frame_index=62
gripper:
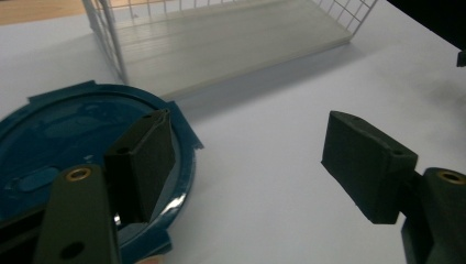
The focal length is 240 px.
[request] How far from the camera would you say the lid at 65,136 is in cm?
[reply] around 18.5 centimetres
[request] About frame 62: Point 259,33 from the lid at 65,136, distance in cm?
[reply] around 32.0 centimetres
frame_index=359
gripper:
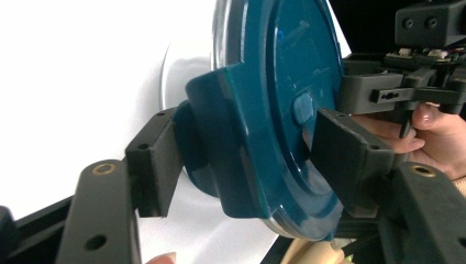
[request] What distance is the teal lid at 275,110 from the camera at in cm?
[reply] around 9.0 centimetres
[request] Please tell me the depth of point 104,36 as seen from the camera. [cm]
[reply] around 13.2 centimetres
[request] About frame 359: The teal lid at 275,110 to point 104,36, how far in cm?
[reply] around 10.8 centimetres
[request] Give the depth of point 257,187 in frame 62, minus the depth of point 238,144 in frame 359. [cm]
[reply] 16.9 centimetres
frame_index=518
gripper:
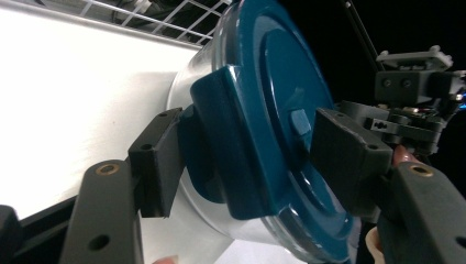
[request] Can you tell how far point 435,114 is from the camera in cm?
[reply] around 21.7 centimetres
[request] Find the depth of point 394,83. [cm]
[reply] around 23.5 centimetres
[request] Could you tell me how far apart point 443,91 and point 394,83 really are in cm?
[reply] around 3.9 centimetres
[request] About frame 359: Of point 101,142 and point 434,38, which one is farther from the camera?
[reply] point 434,38
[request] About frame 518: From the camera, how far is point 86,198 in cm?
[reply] around 6.0 centimetres
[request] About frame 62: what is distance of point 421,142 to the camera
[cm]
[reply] around 33.2 centimetres
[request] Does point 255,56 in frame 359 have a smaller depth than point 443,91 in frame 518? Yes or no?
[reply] yes
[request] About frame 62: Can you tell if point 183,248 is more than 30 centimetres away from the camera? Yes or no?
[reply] no
